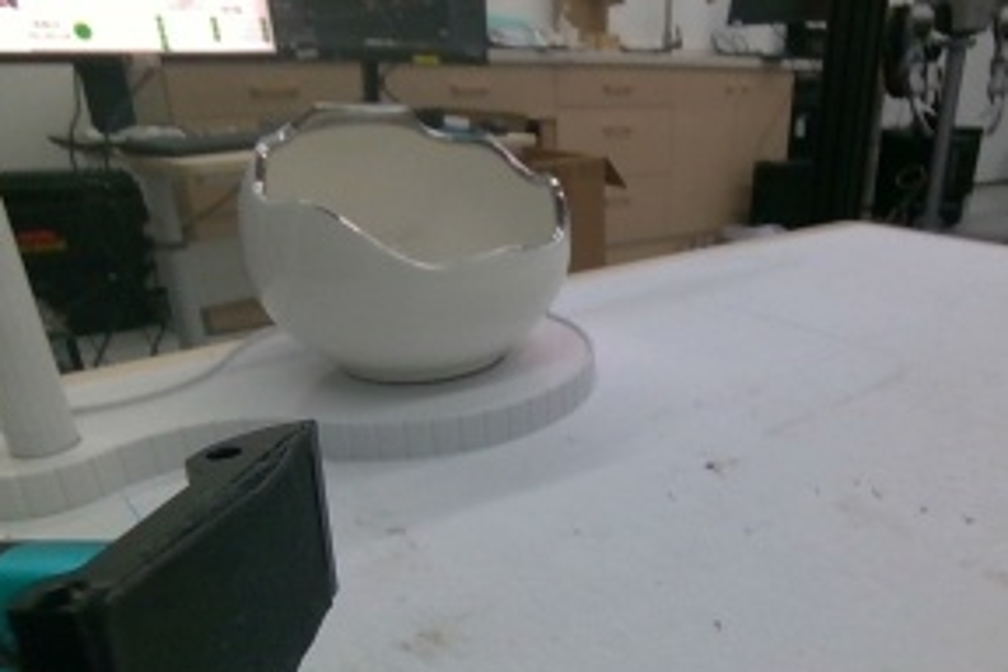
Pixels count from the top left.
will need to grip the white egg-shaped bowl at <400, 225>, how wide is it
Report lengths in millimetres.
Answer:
About 123 mm across.
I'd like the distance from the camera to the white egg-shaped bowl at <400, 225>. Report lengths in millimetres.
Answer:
It's 359 mm away.
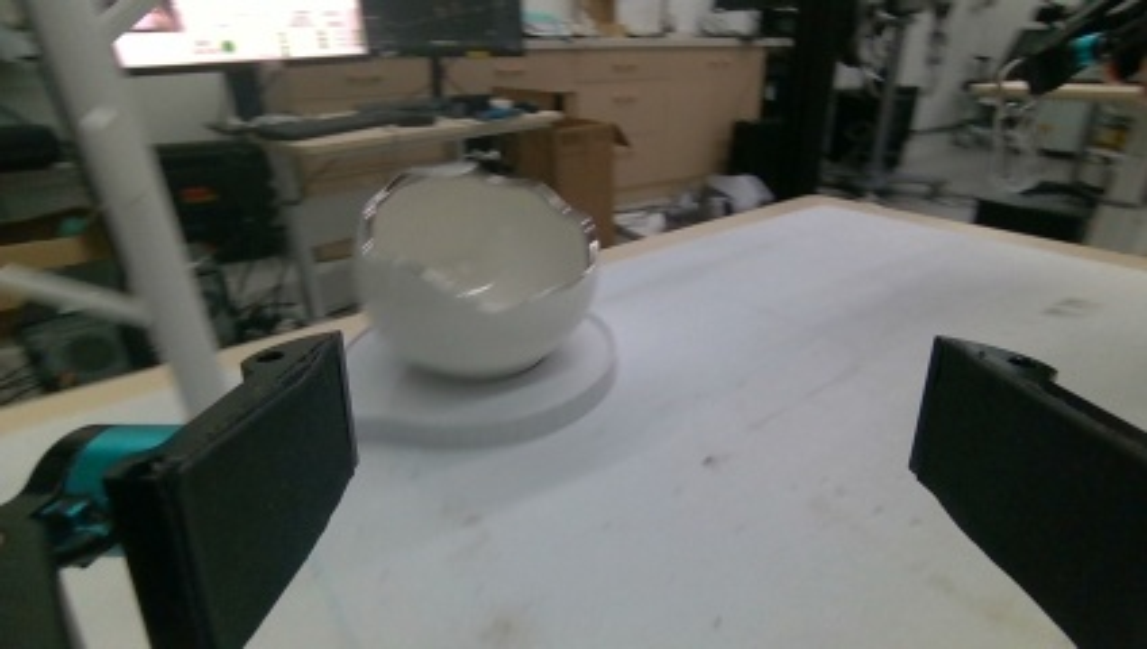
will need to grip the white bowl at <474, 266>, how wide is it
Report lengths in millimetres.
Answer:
About 122 mm across.
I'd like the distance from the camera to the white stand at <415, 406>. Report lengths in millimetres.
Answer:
It's 307 mm away.
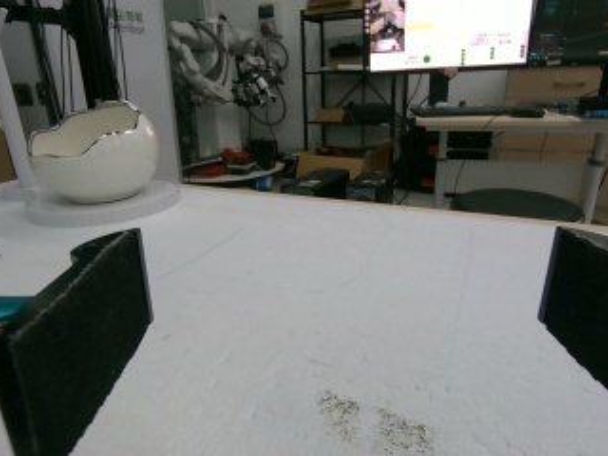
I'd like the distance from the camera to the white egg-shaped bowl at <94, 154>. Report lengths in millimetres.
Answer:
It's 409 mm away.
